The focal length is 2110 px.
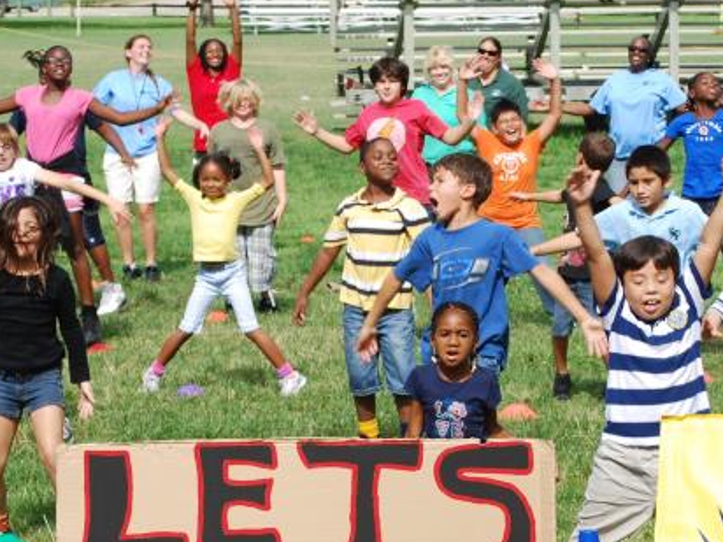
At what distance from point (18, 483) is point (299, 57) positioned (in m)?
38.2

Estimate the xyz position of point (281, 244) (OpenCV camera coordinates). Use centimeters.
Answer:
(-77, -25, 2047)

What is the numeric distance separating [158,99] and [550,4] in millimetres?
12903

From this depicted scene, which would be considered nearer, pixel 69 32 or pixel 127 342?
pixel 127 342

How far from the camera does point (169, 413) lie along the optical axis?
505 inches

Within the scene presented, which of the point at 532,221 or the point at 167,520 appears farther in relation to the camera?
the point at 532,221

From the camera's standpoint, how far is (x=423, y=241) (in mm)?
10225

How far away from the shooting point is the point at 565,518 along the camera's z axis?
33.0 ft

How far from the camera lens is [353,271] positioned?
11655mm

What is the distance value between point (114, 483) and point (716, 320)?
11.5 ft

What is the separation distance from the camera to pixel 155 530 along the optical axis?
701cm

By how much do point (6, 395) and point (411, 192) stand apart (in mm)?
5521

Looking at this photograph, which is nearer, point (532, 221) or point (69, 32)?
point (532, 221)

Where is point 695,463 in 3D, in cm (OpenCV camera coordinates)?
(110, 64, 689)

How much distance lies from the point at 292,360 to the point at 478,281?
460cm

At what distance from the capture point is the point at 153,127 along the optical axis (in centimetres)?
1759

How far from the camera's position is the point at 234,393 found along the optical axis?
1347 centimetres

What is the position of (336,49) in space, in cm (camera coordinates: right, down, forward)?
(-37, -321, 3067)

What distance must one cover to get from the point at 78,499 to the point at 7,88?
3210 centimetres

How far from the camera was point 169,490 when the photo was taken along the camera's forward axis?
277 inches

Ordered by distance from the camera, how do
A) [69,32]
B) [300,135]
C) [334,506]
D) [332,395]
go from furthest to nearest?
[69,32] > [300,135] > [332,395] > [334,506]

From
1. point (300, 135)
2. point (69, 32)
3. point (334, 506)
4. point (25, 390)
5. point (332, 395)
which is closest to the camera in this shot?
point (334, 506)

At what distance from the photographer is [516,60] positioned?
31.6m
